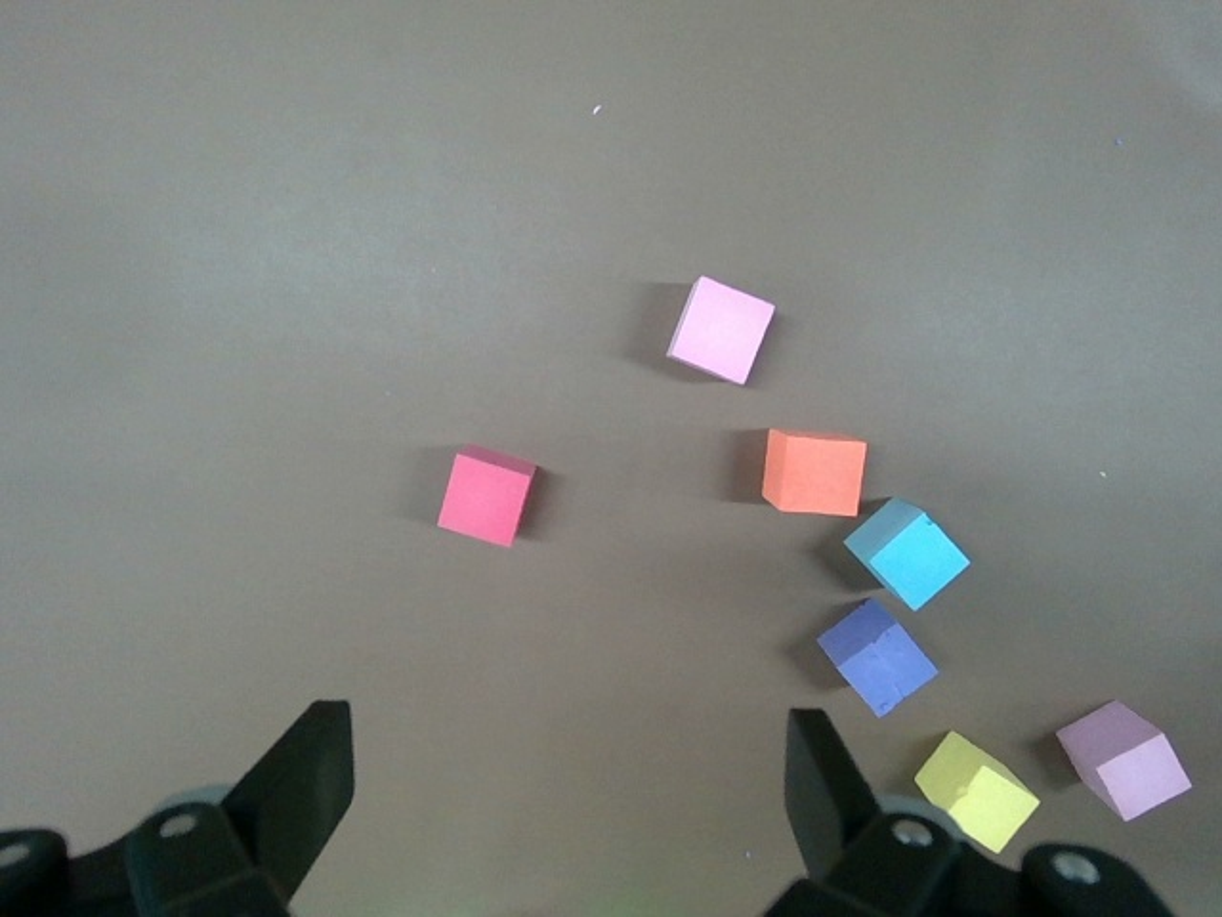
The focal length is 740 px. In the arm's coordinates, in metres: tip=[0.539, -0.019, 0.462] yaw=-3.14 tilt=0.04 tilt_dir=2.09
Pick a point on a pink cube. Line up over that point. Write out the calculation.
Pink cube: pixel (489, 482)
Where the gripper would land: (594, 472)
Gap right in the image ≈ -0.080 m
Gap up in the image ≈ 0.002 m
Image right, in the arm's axes = (cos(yaw), sin(yaw)) = (cos(-3.14), sin(-3.14)) = (-1.000, -0.002)
Image up, in the arm's axes = (-sin(yaw), cos(yaw)) = (0.002, -1.000)
Move = gap right × image right + gap up × image up = -0.080 × (-1.000, -0.002) + 0.002 × (0.002, -1.000) = (0.080, -0.002) m
Goal = tip + move = (0.539, -0.019) + (0.080, -0.002) = (0.619, -0.021) m
Length of the move = √(0.080² + (-0.002)²) = 0.080 m
Lined up to begin with (within 0.02 m)? 0.080 ≥ 0.02, so no
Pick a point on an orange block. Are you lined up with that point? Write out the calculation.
Orange block: pixel (812, 469)
Where the gripper would land: (594, 472)
Gap right in the image ≈ 0.169 m
Gap up in the image ≈ 0.008 m
Image right, in the arm's axes = (cos(yaw), sin(yaw)) = (cos(-3.14), sin(-3.14)) = (-1.000, -0.002)
Image up, in the arm's axes = (-sin(yaw), cos(yaw)) = (0.002, -1.000)
Move = gap right × image right + gap up × image up = 0.169 × (-1.000, -0.002) + 0.008 × (0.002, -1.000) = (-0.169, -0.008) m
Goal = tip + move = (0.539, -0.019) + (-0.169, -0.008) = (0.370, -0.027) m
Length of the move = √((-0.169)² + (-0.008)²) = 0.169 m
Lined up (within 0.02 m)? 0.169 ≥ 0.02, so no
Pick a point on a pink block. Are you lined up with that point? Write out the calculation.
Pink block: pixel (722, 323)
Where the gripper would land: (594, 472)
Gap right in the image ≈ 0.098 m
Gap up in the image ≈ 0.119 m
Image right, in the arm's axes = (cos(yaw), sin(yaw)) = (cos(-3.14), sin(-3.14)) = (-1.000, -0.002)
Image up, in the arm's axes = (-sin(yaw), cos(yaw)) = (0.002, -1.000)
Move = gap right × image right + gap up × image up = 0.098 × (-1.000, -0.002) + 0.119 × (0.002, -1.000) = (-0.098, -0.119) m
Goal = tip + move = (0.539, -0.019) + (-0.098, -0.119) = (0.441, -0.138) m
Length of the move = √((-0.098)² + (-0.119)²) = 0.154 m
Lined up (within 0.02 m)? 0.154 ≥ 0.02, so no
